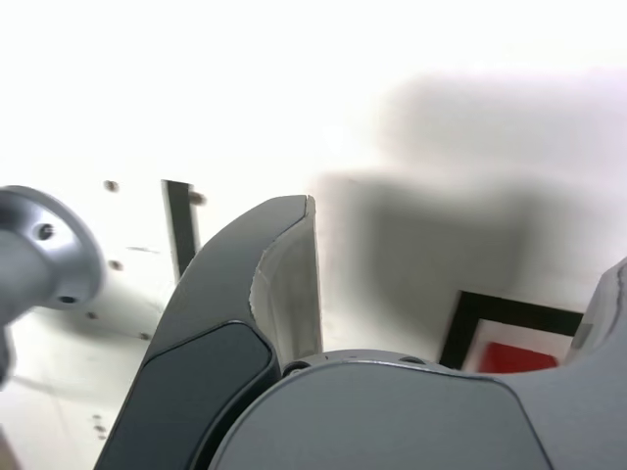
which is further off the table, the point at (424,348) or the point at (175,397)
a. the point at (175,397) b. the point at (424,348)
a

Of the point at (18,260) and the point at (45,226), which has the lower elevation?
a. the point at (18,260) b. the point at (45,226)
b

